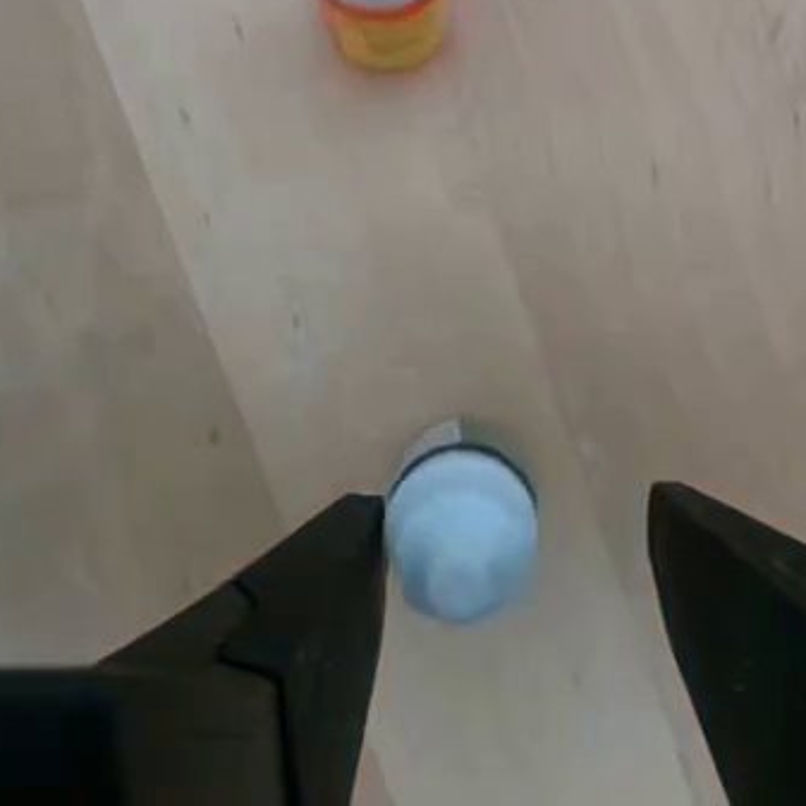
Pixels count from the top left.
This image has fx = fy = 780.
Input: With the gripper opened to 4.3 cm, will the bottle at [460, 510] fit between the fingers? Answer in JSON.
Output: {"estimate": true}
Input: What's the depth to the bottle at [460, 510] (cm)? Answer in JSON.
Output: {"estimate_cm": 9.0}
